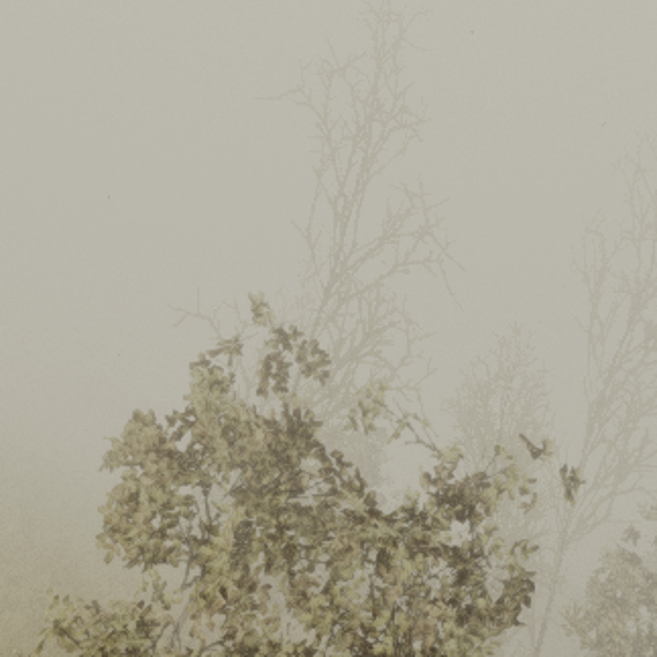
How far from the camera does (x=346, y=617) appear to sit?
563 cm

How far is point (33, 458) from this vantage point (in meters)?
31.6

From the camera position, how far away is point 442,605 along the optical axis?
17.8ft

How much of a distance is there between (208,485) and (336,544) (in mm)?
1542

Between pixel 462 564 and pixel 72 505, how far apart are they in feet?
69.3

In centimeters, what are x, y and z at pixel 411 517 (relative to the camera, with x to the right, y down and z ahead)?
(74, 149, 543)

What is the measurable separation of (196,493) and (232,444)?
58.3ft

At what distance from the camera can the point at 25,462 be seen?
2950cm

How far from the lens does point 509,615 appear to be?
5.64m

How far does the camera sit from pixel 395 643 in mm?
5145

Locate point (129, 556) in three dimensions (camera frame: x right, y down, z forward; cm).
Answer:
(-139, 165, 549)

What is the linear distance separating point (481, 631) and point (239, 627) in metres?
1.93

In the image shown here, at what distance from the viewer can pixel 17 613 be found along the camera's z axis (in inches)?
471

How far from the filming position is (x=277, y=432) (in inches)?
244

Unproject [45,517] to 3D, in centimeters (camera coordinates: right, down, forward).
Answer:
(-720, 486, 2005)
